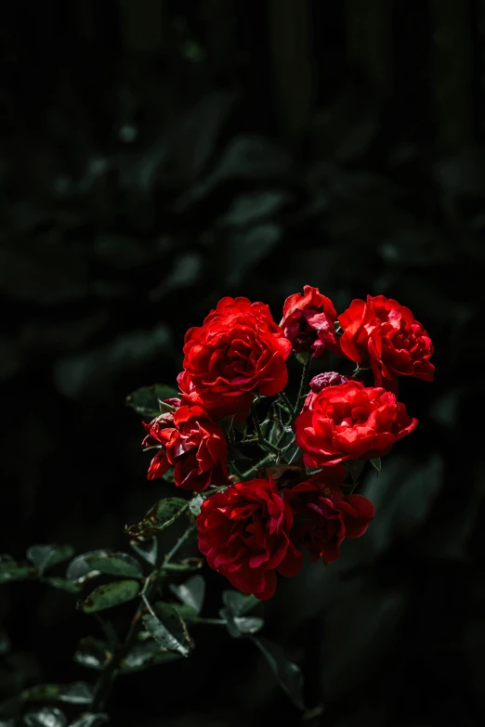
1. What's your best estimate of how long the green leaf at column 283, row 670 is?
5.2 cm
2. For a 3 cm opening, is the red rose at column 249, row 536 narrow enough? True or false?
False
3. If I'm looking through this camera, how far away is the red rose at column 249, row 536?
59.7 cm
